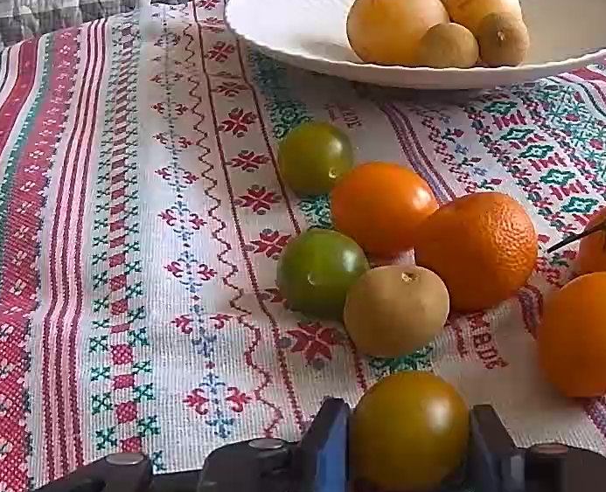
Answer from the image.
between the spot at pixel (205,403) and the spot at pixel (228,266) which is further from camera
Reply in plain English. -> Of the spot at pixel (205,403) and the spot at pixel (228,266), the more remote from the camera is the spot at pixel (228,266).
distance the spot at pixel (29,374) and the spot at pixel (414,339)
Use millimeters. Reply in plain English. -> The straight-line distance between the spot at pixel (29,374) and the spot at pixel (414,339) is 117 mm.
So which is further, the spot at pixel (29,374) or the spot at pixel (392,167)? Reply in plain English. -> Of the spot at pixel (29,374) and the spot at pixel (392,167), the one with the larger depth is the spot at pixel (392,167).
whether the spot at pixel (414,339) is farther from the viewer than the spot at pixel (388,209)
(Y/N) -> N.
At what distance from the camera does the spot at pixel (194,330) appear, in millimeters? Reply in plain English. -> The estimated depth of the spot at pixel (194,330) from the camera is 192 mm.
